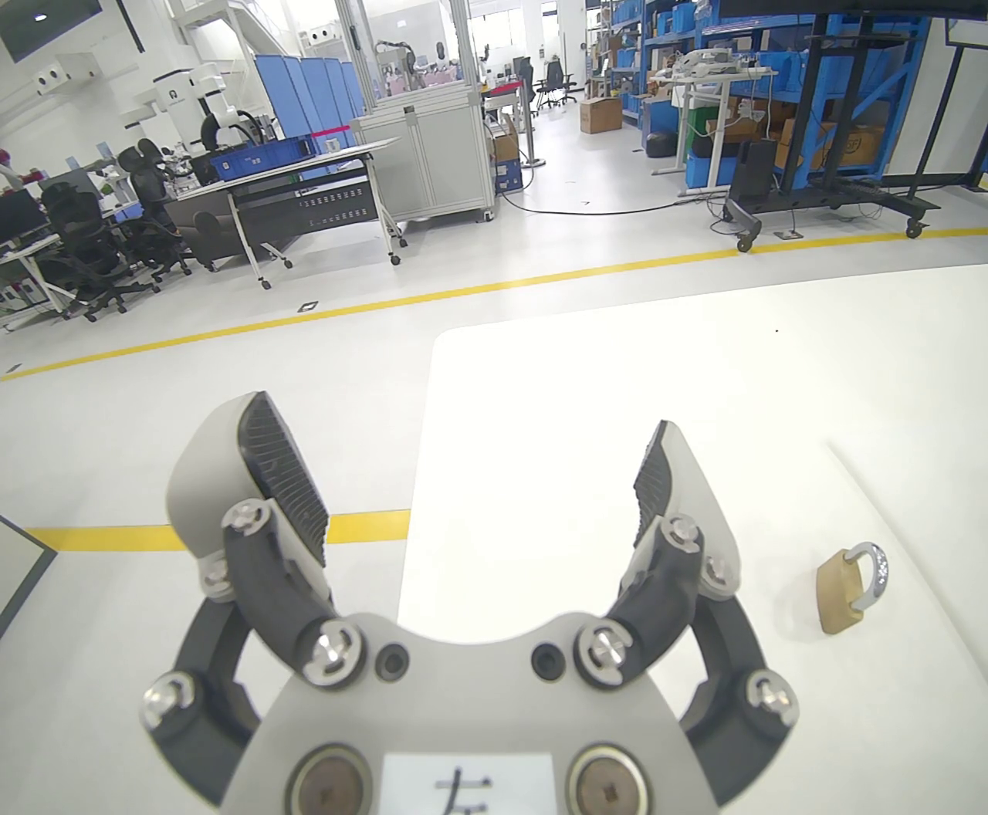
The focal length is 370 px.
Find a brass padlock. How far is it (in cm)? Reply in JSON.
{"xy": [842, 601], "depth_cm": 20.3}
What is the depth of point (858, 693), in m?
0.190
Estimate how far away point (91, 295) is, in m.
3.147
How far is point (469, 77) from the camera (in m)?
2.578
